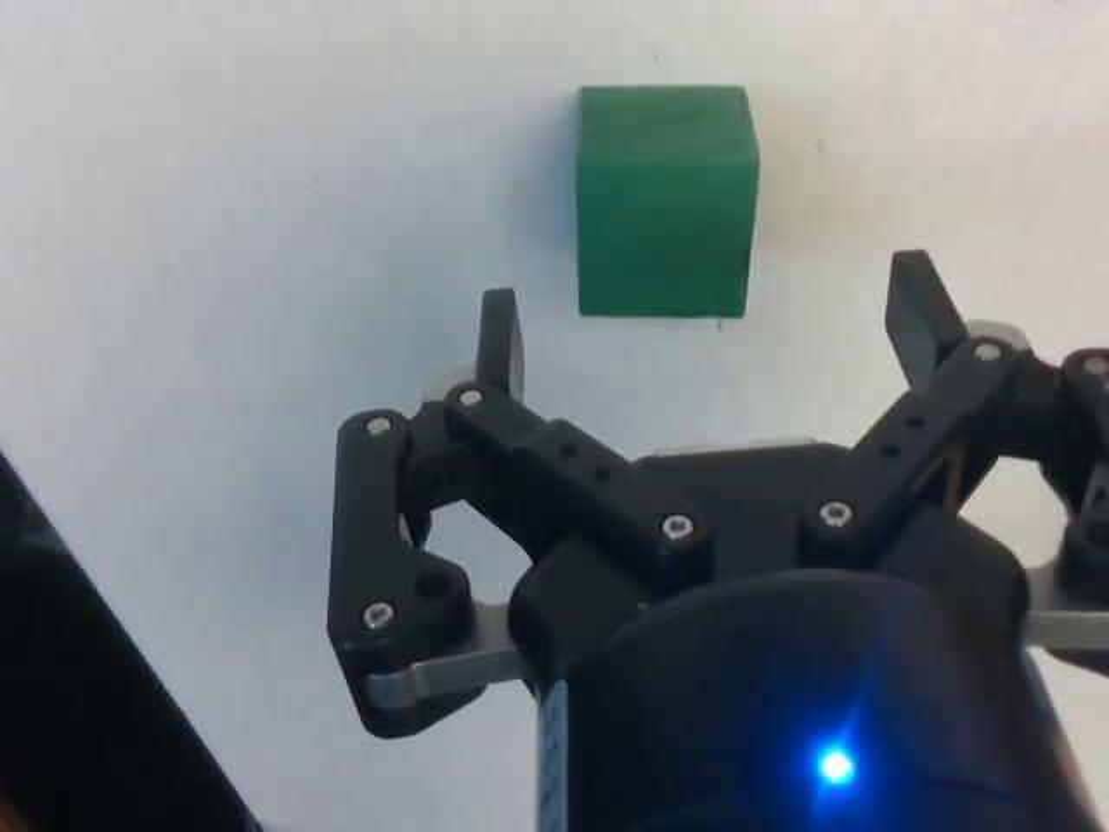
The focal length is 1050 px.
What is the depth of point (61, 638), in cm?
51.2
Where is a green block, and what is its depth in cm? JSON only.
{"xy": [667, 155], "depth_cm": 27.5}
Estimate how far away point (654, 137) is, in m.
0.28
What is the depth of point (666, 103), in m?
0.30
